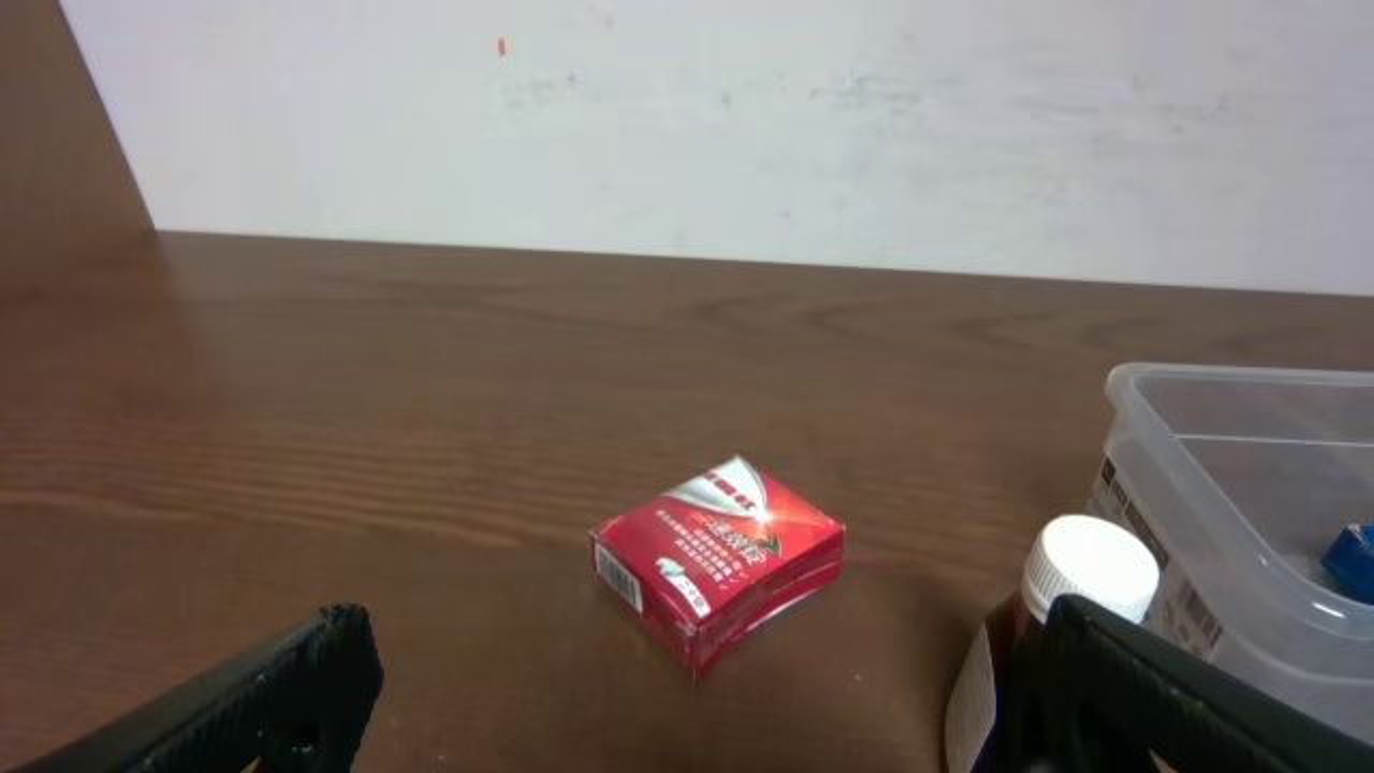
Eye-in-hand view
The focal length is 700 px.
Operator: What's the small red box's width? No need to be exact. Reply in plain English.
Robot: roughly 9 centimeters
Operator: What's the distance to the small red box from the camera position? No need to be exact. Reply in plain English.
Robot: The depth is 28 centimeters.
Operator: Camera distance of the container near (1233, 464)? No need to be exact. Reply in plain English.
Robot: Maybe 31 centimeters.
